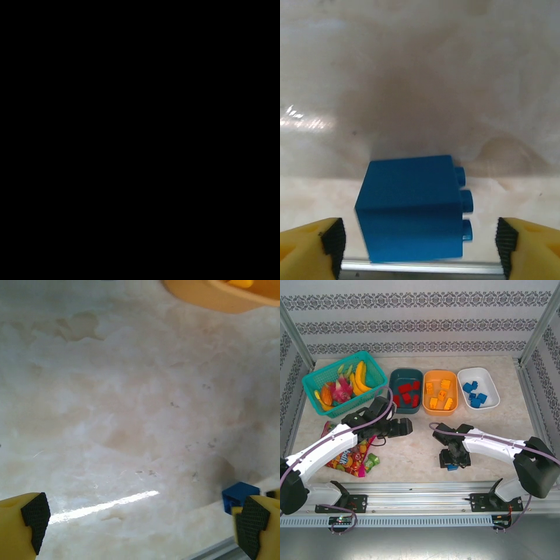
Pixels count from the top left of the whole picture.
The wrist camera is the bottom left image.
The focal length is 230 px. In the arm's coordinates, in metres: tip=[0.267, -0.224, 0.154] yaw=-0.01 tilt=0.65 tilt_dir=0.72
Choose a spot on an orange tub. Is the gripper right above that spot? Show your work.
Orange tub: at (223, 294)
Where the gripper would land: (72, 452)
Error right in the picture ≈ 0.129 m
Error up in the picture ≈ 0.152 m
Picture right, in the arm's axes = (cos(yaw), sin(yaw)) = (cos(-0.01), sin(-0.01)) = (1.000, -0.010)
Picture up, in the arm's axes = (-sin(yaw), cos(yaw)) = (0.010, 1.000)
Move = error right · picture right + error up · picture up = 0.129 · (1.000, -0.010) + 0.152 · (0.010, 1.000) = (0.131, 0.151) m
Goal = tip + move = (0.267, -0.224) + (0.131, 0.151) = (0.398, -0.073) m
Distance to move = √(0.131² + 0.151²) = 0.200 m
Lined up (within 0.02 m)? 0.200 ≥ 0.02, so no
